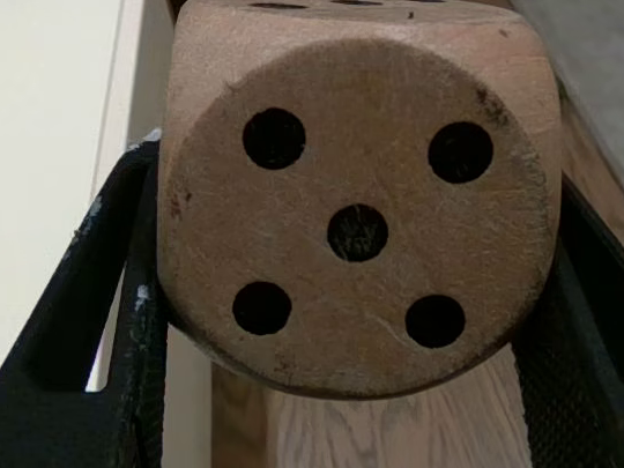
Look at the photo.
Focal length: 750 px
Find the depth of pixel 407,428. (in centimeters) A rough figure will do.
About 78 cm.

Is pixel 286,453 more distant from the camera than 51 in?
No.

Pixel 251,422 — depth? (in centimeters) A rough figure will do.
About 80 cm.

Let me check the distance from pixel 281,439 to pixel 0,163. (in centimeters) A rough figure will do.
About 43 cm.

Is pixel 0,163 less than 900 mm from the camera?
Yes.

